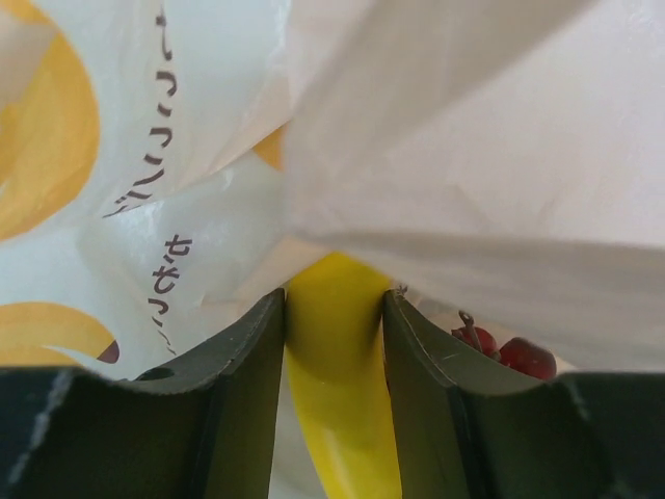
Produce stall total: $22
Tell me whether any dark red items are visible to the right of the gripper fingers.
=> Yes, there are shiny dark red items just to the right of the fingers.
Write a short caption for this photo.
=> Gripper around a yellow object amid pale printed wrapping
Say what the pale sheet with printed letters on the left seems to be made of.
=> It seems to be made of thin, flexible plastic.
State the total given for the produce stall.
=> $22
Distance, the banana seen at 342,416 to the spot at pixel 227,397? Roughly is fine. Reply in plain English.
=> Looks like 8 cm.
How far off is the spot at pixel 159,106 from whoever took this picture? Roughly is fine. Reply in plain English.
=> I'd say 14 cm.
